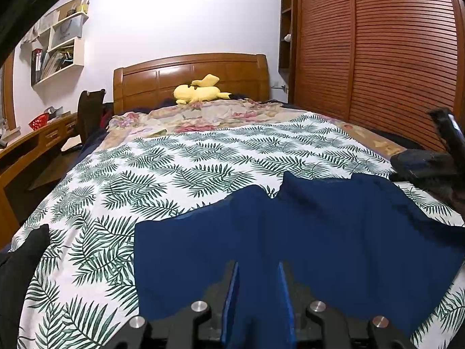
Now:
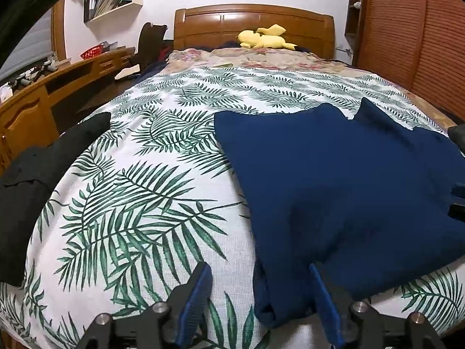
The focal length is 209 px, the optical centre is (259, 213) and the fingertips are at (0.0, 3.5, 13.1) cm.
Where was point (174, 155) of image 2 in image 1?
[103, 286]
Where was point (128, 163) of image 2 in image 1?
[69, 295]
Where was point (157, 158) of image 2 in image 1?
[90, 293]
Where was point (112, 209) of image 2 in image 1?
out of view
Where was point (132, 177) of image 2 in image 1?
[74, 317]
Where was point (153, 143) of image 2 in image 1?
[86, 266]
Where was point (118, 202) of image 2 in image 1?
out of view
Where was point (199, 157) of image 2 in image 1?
[123, 291]
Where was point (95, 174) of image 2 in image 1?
[46, 305]
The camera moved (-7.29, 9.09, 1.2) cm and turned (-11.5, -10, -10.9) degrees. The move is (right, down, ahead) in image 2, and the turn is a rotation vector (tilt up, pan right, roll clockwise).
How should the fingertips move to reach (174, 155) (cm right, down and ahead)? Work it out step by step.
Match in image 1: (103, 286)
Lens distortion: too large to triangulate
Estimated depth ≈ 24.7 cm
Right of the camera ≈ -11.1 cm
Down from the camera ≈ -7.5 cm
From the fingertips = (right, down, depth) - fingertips = (-11.1, -7.5, 24.7) - (0.0, 3.5, 13.1) = (-11.1, -11.0, 11.6) cm
Would the fingertips close on that exact spot? no
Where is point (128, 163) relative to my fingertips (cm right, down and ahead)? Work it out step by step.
Match in image 1: (69, 295)
Lens distortion: too large to triangulate
Estimated depth ≈ 23.0 cm
Right of the camera ≈ -17.4 cm
Down from the camera ≈ -6.6 cm
From the fingertips = (right, down, depth) - fingertips = (-17.4, -6.6, 23.0) - (0.0, 3.5, 13.1) = (-17.4, -10.1, 9.9) cm
Would the fingertips close on that exact spot? no
